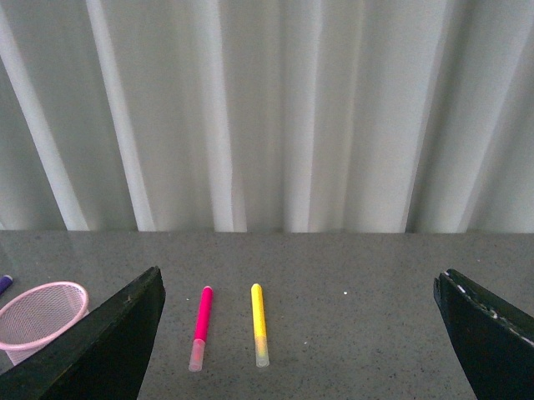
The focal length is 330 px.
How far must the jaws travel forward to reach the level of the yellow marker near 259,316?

24.3 cm

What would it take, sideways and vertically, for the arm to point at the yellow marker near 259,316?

2.0 cm to the left, then 29.4 cm down

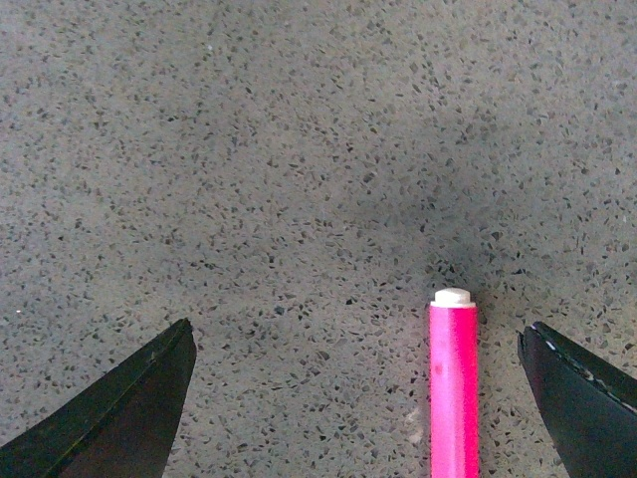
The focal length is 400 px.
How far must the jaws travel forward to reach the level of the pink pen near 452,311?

2.8 cm

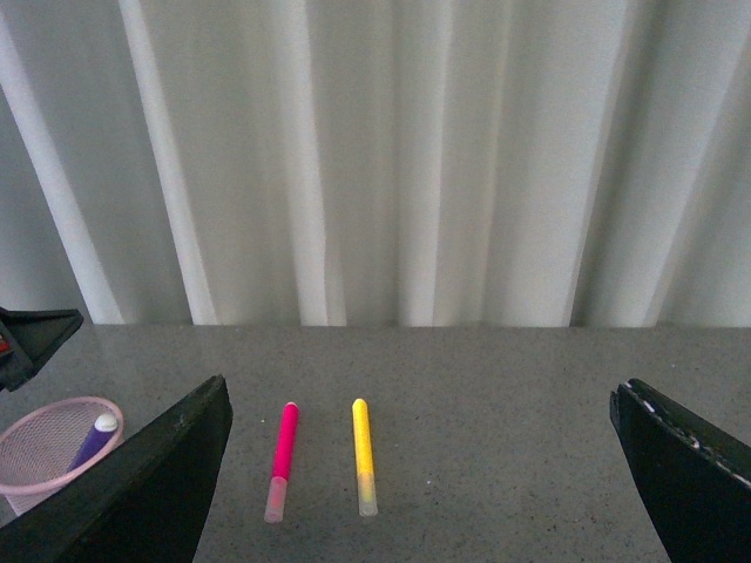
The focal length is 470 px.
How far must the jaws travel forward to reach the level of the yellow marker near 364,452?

23.3 cm

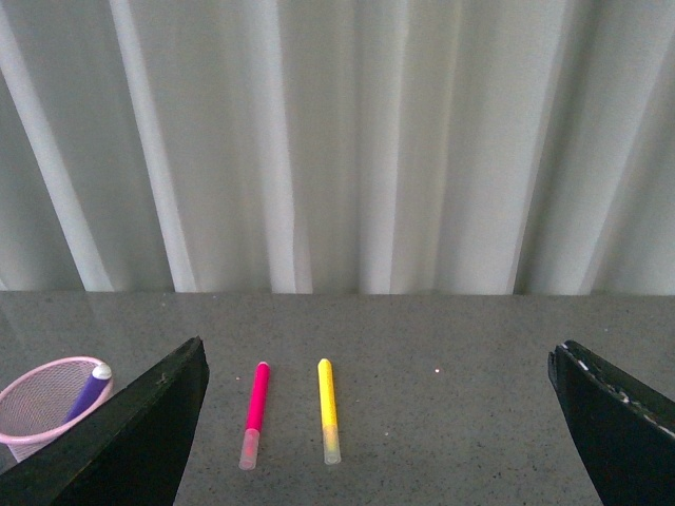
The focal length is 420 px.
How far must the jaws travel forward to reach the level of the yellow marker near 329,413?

22.4 cm

